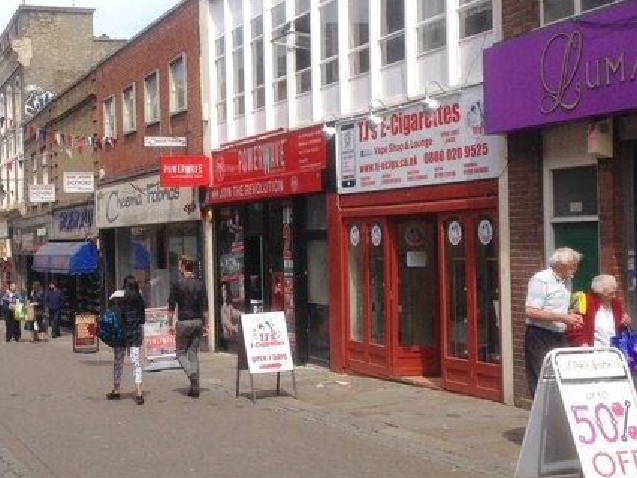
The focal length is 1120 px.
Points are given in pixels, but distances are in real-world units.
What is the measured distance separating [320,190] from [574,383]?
9521 mm

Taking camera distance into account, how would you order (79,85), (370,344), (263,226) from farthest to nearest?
(79,85) > (263,226) > (370,344)

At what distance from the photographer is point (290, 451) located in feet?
33.3

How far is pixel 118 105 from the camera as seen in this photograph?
27594 mm

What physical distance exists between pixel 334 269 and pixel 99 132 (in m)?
14.4

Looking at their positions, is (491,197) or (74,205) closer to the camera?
(491,197)

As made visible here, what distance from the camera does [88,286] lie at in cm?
3290

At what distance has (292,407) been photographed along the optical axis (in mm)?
13283

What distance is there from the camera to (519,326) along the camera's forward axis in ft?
41.3

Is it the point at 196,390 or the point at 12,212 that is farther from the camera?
the point at 12,212

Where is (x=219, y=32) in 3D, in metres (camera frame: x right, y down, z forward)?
(-1.89, -3.93, 21.22)

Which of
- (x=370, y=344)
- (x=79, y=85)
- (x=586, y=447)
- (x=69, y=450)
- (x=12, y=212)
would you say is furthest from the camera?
(x=12, y=212)

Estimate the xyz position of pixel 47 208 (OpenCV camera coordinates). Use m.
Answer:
(-9.28, -1.05, 37.81)

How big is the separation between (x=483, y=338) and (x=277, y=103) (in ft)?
22.1

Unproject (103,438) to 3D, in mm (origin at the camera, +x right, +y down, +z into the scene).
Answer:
(-2164, 2016, 11191)

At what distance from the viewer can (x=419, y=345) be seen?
15.4 m

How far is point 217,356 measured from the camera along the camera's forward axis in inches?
837

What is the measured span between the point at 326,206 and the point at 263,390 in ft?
10.8

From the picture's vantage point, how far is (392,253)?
15425 mm

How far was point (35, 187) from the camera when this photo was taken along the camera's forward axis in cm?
3529

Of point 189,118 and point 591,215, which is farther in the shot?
point 189,118

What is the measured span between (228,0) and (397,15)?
6433 millimetres

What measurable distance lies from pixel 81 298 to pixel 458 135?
2195 cm
